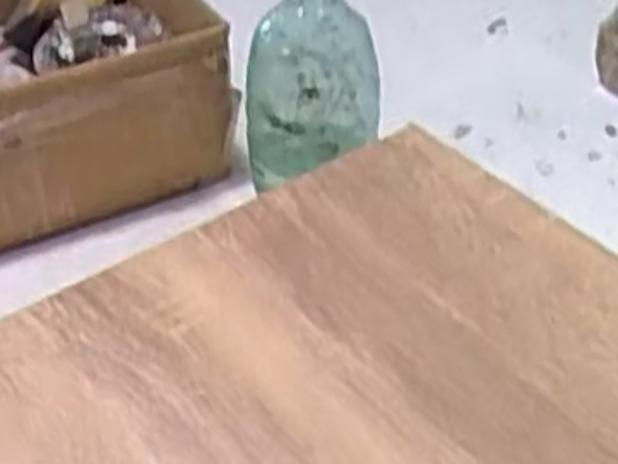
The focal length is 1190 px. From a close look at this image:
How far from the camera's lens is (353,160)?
1.856 ft

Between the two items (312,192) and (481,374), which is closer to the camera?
(481,374)

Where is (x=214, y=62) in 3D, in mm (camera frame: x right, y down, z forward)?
(-62, -113, 784)

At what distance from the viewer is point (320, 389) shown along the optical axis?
1.483 ft

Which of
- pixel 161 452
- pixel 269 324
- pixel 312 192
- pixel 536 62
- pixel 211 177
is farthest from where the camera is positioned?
pixel 536 62

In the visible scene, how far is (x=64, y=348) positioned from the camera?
1.552 feet

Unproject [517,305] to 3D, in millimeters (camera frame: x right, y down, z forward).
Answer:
(85, 30, 488)

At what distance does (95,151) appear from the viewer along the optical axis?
2.603ft

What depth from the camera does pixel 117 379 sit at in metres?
0.462

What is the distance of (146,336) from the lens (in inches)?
18.71

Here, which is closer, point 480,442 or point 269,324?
point 480,442

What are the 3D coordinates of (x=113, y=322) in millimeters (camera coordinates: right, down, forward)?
(-79, 37, 479)

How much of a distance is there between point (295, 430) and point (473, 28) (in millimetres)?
640

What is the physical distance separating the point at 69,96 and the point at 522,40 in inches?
17.03

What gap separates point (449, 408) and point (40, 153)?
1.346 feet

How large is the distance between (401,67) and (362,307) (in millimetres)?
515

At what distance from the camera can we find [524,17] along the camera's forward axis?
1.024m

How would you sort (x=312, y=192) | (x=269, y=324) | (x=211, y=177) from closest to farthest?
1. (x=269, y=324)
2. (x=312, y=192)
3. (x=211, y=177)

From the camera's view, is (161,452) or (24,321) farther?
(24,321)

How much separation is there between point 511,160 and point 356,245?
0.388m

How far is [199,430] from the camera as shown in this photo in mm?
442

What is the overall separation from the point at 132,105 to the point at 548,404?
1.379ft

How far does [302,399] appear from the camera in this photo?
1.475 ft
